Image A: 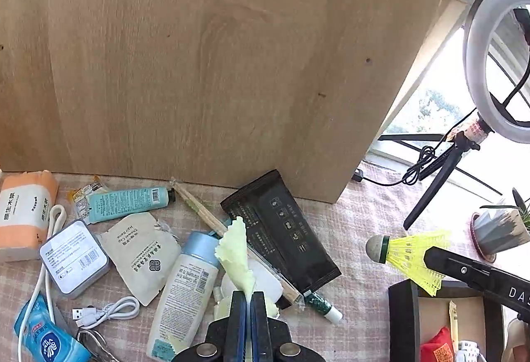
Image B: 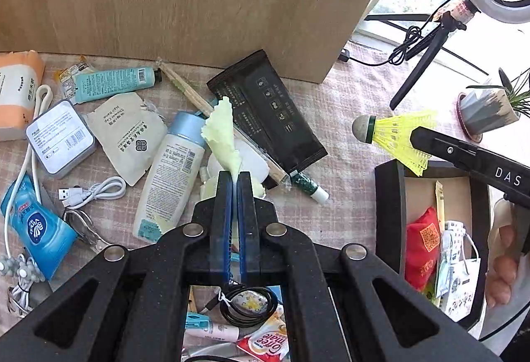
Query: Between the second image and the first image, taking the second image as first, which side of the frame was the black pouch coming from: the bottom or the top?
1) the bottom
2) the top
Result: 2) the top
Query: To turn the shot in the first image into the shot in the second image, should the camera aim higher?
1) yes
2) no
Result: 2) no
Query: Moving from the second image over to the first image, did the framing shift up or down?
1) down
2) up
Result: 2) up
